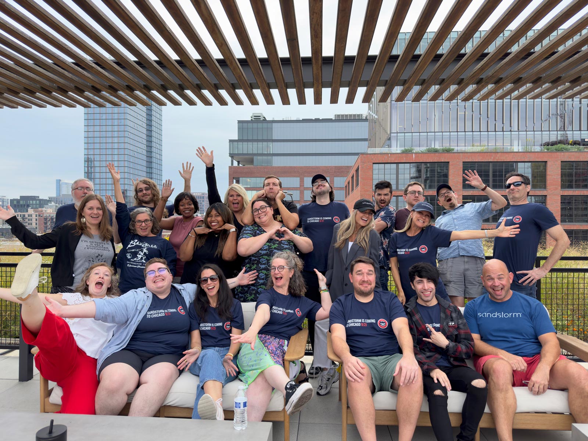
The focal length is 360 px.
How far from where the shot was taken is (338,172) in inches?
2498

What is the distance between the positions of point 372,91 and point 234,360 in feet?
8.74

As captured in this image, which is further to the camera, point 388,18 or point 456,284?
point 456,284

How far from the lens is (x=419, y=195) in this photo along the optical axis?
408 centimetres

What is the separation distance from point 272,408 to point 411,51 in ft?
9.10

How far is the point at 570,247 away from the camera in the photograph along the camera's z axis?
10.9 meters

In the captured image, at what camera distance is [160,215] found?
4.21 metres

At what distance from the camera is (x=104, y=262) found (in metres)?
3.47

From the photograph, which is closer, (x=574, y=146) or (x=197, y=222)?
(x=197, y=222)

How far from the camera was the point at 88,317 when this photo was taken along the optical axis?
8.64 feet

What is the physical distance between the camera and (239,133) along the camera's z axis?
2800 inches

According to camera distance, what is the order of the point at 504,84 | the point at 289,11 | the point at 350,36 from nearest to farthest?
the point at 289,11 → the point at 350,36 → the point at 504,84

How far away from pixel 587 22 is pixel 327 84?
6.02 feet

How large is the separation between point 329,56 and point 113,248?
9.15 ft

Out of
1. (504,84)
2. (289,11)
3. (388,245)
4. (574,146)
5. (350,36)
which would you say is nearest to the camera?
(289,11)

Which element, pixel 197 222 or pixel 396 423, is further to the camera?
pixel 197 222

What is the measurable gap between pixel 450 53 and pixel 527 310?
209 cm

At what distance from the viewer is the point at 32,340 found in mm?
2248

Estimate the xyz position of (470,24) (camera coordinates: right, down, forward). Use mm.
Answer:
(1145, -1266, 2344)

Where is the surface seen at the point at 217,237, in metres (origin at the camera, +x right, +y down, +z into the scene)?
(-0.76, 0.17, 3.61)

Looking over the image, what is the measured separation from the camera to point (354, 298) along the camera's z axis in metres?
3.00

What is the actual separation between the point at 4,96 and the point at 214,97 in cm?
210

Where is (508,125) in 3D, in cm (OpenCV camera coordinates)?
(2785, -1238, 4703)
